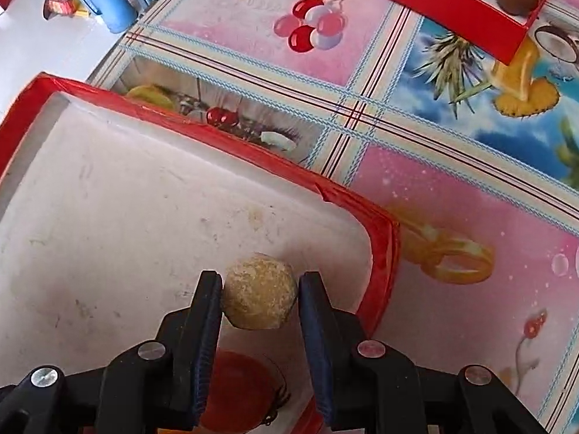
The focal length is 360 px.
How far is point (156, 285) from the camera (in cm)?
14.5
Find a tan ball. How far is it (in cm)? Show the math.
Location: (259, 293)
Edges: (259, 253), (259, 330)
Apparent size = 330 − 253 = 77 px
Actual size ≈ 2.5 cm
Depth = focal length × actual size ÷ apparent size = 360 × 2.5 ÷ 77 = 11.7 cm
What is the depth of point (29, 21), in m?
1.86
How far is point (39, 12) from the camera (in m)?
1.86
